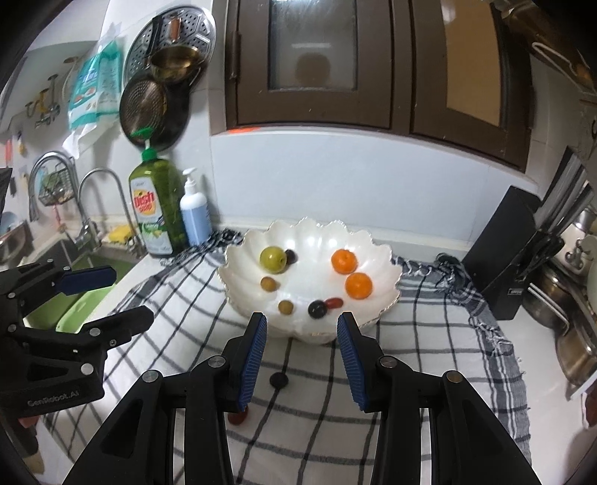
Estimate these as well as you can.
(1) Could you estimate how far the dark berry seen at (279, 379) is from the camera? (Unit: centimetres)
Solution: about 24.7 centimetres
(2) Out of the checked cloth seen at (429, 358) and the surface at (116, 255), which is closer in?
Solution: the checked cloth seen at (429, 358)
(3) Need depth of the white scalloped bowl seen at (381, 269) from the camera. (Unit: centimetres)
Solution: about 37.5 centimetres
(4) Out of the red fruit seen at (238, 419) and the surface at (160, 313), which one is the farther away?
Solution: the surface at (160, 313)
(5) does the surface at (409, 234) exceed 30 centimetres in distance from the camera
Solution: yes
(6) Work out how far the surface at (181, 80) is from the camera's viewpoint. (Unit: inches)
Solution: about 12.0 inches
